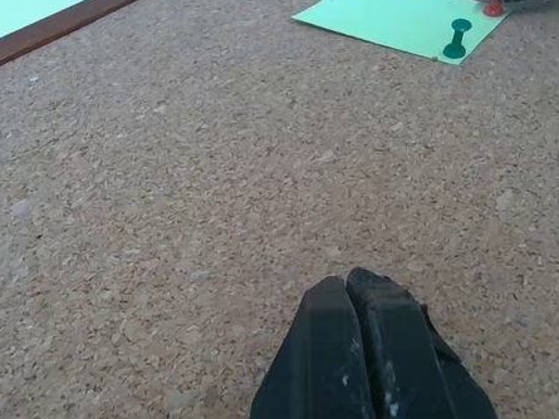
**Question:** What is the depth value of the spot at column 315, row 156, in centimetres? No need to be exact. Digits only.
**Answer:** 14

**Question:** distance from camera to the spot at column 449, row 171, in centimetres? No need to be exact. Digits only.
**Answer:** 13

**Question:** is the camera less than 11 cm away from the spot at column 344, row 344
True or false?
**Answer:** true

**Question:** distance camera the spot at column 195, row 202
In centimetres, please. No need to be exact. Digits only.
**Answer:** 13

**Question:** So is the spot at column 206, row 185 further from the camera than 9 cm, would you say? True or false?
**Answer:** true

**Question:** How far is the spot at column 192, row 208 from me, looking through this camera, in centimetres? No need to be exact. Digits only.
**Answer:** 13

